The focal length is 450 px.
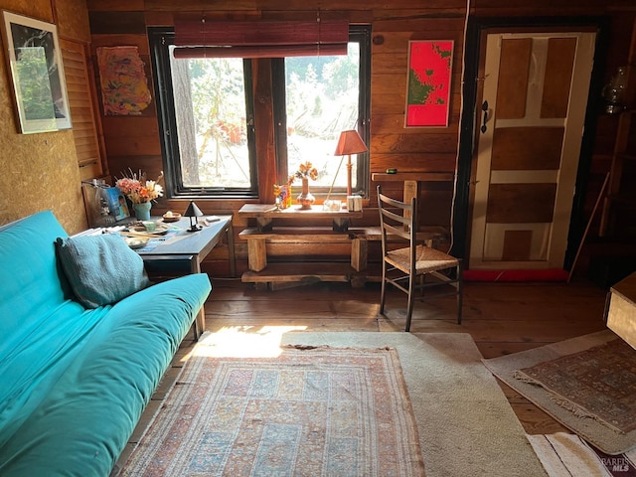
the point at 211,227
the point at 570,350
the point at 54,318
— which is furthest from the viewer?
the point at 211,227

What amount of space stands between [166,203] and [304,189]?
110 cm

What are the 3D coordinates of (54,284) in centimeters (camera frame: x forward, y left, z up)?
(218, 127, -22)

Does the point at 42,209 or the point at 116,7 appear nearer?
the point at 42,209

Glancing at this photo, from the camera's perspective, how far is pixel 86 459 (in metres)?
1.32

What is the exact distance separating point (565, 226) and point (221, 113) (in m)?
2.78

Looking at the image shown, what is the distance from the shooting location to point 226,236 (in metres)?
3.63

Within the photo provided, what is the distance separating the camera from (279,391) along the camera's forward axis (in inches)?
87.2

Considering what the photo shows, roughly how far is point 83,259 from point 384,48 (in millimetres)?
2364

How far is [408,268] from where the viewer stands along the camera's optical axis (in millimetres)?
2756

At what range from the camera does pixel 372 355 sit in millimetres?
2516

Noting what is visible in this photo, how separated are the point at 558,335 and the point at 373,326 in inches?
43.9

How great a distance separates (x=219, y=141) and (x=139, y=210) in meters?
0.78

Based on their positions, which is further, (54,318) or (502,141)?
(502,141)

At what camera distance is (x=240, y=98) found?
3373mm

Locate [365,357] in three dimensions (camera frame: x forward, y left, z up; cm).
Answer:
(250, -26, -65)

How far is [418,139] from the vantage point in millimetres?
3350

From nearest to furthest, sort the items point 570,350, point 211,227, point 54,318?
point 54,318, point 570,350, point 211,227

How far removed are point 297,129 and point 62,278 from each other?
1923 millimetres

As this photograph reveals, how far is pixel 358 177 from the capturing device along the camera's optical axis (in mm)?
3523

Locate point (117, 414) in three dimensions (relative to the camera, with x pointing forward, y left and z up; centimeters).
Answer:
(152, 67, -59)

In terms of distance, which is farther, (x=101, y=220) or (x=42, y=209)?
(x=101, y=220)

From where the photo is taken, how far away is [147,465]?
5.80 ft
